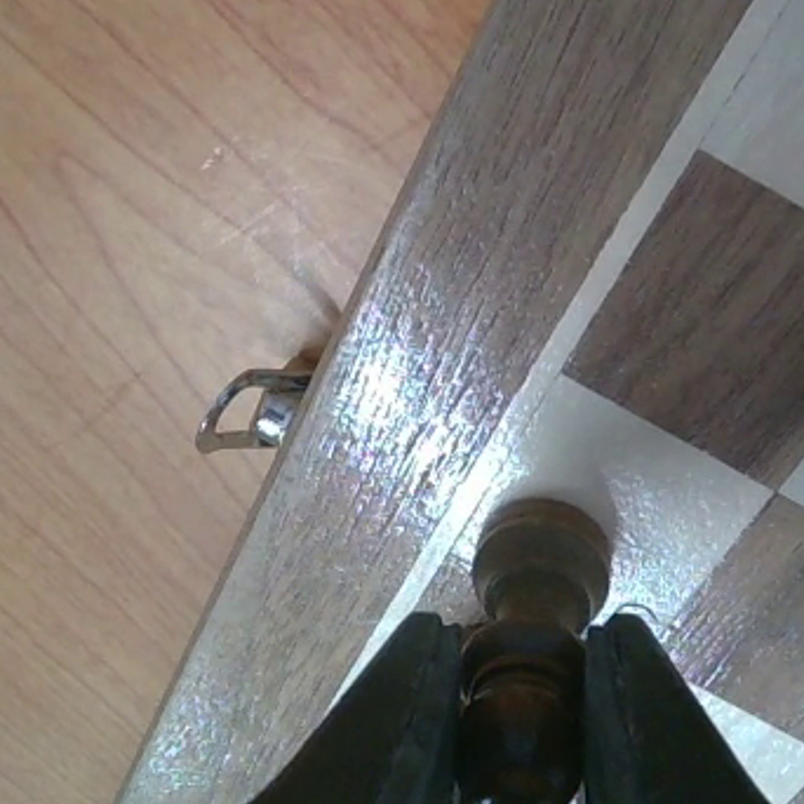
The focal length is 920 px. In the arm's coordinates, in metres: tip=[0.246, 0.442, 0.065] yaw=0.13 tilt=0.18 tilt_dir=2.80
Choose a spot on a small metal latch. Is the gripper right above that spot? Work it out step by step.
Small metal latch: at (280, 386)
Going straight down, the gripper lands at: (530, 663)
Error right in the picture ≈ -0.042 m
Error up in the picture ≈ 0.013 m
Picture right, in the arm's axes = (cos(yaw), sin(yaw)) = (cos(0.13), sin(0.13)) = (0.992, 0.130)
Picture up, in the arm's axes = (-sin(yaw), cos(yaw)) = (-0.130, 0.992)
Move = error right × picture right + error up × picture up = -0.042 × (0.992, 0.130) + 0.013 × (-0.130, 0.992) = (-0.043, 0.007) m
Goal = tip + move = (0.246, 0.442) + (-0.043, 0.007) = (0.203, 0.449) m
Distance to move = √((-0.043)² + 0.007²) = 0.044 m
Lined up (within 0.02 m)? 0.044 ≥ 0.02, so no
